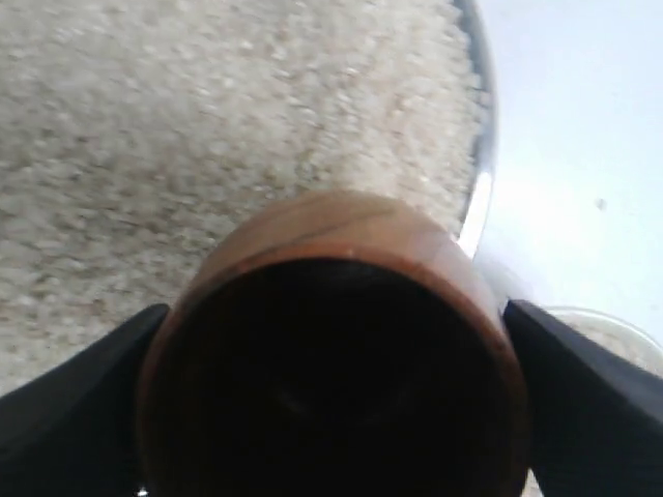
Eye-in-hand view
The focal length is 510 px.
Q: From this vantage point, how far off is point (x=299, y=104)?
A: 17 cm
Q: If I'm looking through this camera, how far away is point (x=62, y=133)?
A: 17 cm
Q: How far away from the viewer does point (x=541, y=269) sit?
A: 22 cm
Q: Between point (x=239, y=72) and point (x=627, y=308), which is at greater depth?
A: point (x=627, y=308)
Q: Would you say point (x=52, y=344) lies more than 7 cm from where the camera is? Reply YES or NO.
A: YES
